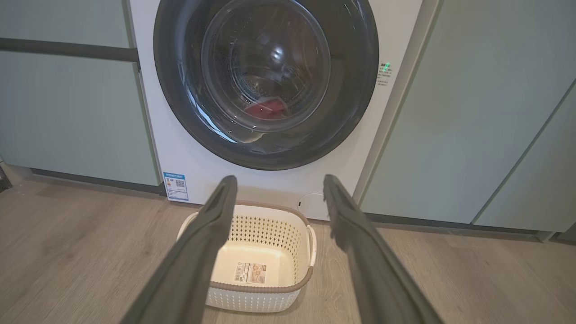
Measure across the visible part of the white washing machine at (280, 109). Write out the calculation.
Real size ≈ 61.4 cm
Edge pixels: (148, 109), (384, 109)
Size in pixels = 384 - 148 = 236 px
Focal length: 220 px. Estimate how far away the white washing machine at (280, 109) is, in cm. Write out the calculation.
Distance = focal length · real size / size in pixels = 220 · 61.4 / 236 = 57.2 cm
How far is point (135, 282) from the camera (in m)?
0.557
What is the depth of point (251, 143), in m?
0.591
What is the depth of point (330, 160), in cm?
63.7
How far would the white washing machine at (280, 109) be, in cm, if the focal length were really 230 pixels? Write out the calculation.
Distance = focal length · real size / size in pixels = 230 · 61.4 / 236 = 59.8 cm
